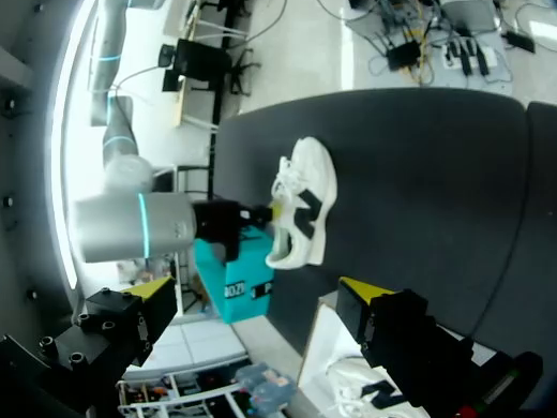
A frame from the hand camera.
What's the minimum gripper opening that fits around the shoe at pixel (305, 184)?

118 mm

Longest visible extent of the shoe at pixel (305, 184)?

276 mm

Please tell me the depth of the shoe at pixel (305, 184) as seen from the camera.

439 mm

